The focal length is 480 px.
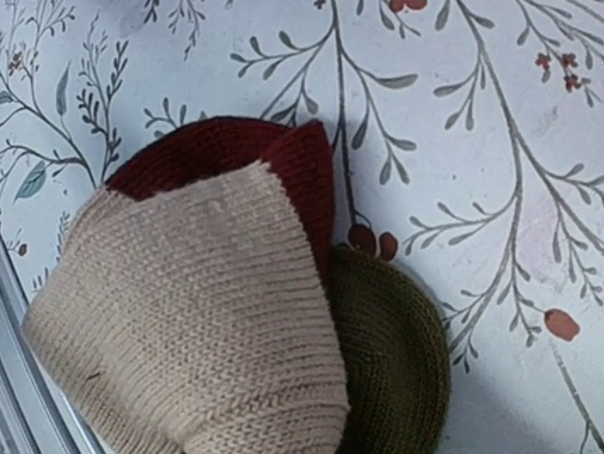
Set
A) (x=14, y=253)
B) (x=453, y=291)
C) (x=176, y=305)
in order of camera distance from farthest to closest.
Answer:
(x=14, y=253) → (x=453, y=291) → (x=176, y=305)

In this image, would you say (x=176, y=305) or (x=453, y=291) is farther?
(x=453, y=291)

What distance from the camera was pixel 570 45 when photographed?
94 mm

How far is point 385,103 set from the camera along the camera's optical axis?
117 mm

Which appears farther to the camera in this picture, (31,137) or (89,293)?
(31,137)

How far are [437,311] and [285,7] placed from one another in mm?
99

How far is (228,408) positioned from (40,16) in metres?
0.26

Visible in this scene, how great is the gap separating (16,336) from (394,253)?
18.2 centimetres

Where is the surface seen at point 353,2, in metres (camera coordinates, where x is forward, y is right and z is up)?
(0.126, 0.015, 0.063)

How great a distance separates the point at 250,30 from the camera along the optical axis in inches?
5.64

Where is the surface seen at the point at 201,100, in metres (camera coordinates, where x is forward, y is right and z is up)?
(0.150, -0.032, 0.041)

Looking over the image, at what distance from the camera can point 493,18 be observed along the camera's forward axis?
10.5 cm

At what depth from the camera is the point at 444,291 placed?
0.343 ft

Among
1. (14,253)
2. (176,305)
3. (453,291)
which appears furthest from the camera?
(14,253)

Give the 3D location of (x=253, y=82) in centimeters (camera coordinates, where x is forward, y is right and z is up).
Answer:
(14.0, -1.4, 4.4)

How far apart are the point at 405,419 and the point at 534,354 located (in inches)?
1.22

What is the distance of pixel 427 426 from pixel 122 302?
6.8cm

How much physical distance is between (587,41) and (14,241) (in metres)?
0.24

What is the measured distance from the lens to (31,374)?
7.24 inches

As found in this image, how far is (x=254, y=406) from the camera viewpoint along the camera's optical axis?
0.239 ft

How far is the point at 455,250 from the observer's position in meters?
0.10

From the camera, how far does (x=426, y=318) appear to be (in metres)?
0.10
